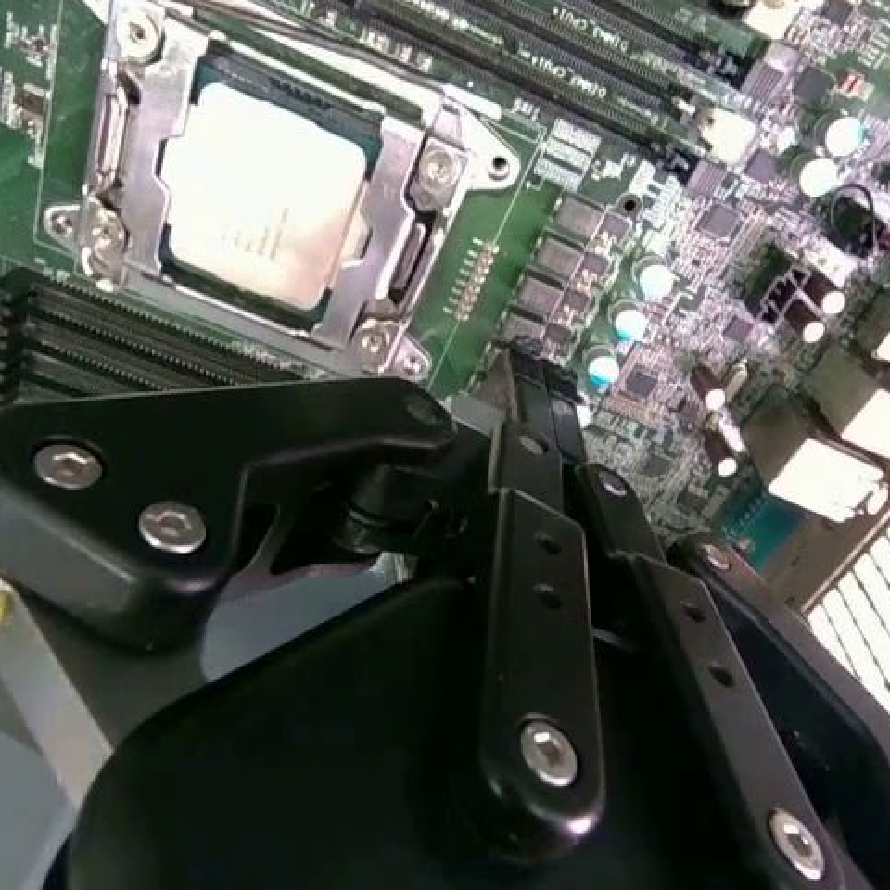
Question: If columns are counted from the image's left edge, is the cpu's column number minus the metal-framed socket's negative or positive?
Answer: Negative

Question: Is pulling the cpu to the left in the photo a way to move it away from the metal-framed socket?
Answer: Yes

